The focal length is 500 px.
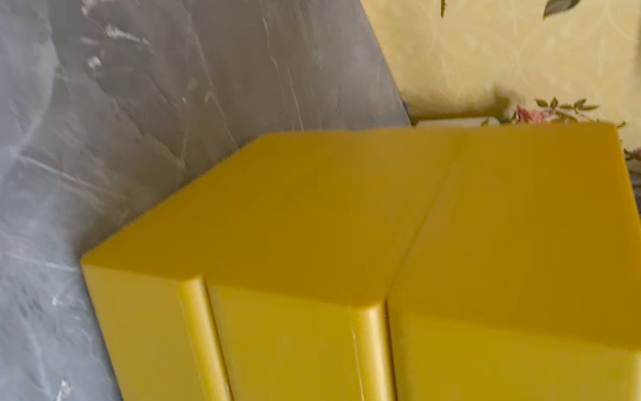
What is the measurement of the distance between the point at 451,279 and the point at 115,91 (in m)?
0.184

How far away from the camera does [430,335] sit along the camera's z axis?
6.28 inches

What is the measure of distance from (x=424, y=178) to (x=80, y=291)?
17.3cm

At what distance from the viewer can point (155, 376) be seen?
0.744ft

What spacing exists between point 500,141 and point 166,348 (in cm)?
19.1

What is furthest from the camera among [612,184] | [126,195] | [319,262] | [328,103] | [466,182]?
[328,103]

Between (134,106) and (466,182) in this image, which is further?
(134,106)

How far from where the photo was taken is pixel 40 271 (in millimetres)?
212

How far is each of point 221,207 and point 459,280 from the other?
12.9 centimetres

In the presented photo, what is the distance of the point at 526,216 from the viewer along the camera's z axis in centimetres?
20.0

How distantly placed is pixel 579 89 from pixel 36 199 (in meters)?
0.662

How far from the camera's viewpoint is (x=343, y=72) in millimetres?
512

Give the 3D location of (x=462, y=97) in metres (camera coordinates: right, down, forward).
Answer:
(0.199, -0.140, 0.725)

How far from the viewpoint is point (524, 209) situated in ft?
0.672

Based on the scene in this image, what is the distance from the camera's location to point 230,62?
33.6 centimetres

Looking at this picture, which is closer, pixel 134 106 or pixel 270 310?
pixel 270 310

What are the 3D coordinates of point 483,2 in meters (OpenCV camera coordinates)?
(0.181, -0.210, 0.572)

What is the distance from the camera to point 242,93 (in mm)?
351

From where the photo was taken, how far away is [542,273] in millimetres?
168

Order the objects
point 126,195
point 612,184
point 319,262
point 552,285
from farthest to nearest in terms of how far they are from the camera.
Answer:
point 126,195
point 612,184
point 319,262
point 552,285

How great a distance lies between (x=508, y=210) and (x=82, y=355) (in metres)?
0.202

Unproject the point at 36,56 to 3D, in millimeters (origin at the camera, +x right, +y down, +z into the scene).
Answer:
(-126, -60, 206)
